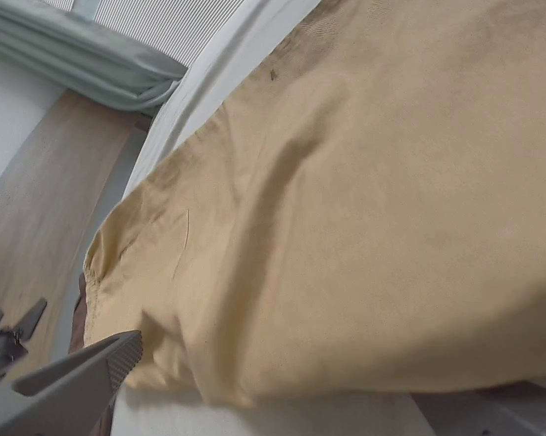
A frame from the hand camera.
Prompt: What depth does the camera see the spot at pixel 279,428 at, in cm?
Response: 9.2 cm

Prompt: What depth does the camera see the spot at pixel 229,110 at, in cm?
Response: 20.3 cm

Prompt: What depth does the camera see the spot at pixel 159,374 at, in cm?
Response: 14.1 cm

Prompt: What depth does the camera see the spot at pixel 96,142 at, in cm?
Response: 94.4 cm

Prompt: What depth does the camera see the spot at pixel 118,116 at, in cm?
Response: 105.0 cm

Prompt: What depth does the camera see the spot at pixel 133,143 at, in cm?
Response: 105.7 cm

